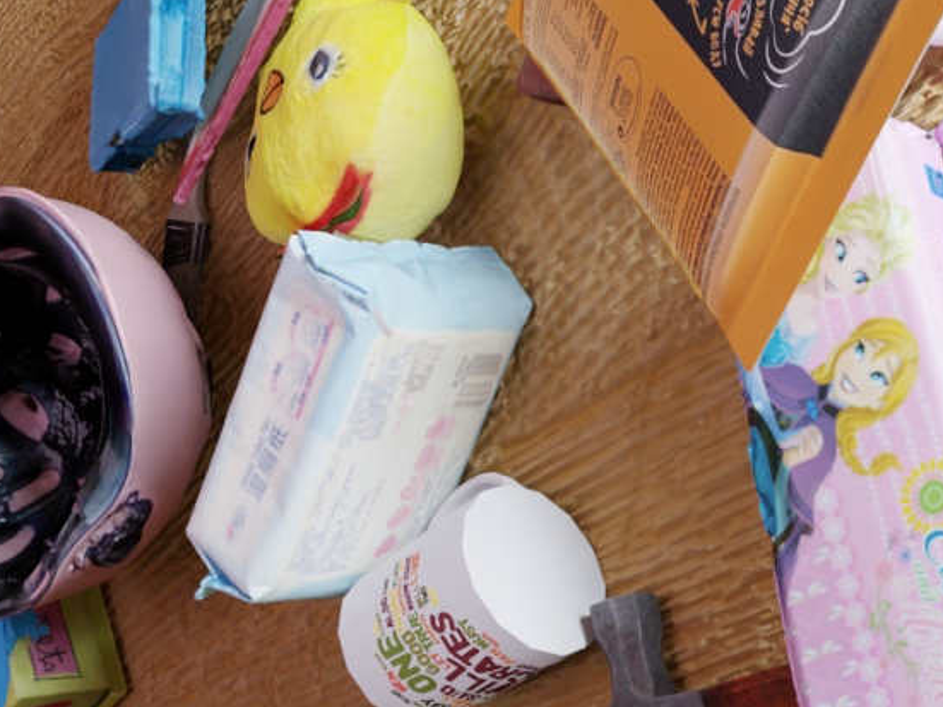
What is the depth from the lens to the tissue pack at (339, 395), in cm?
70.5
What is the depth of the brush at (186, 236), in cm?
92.1
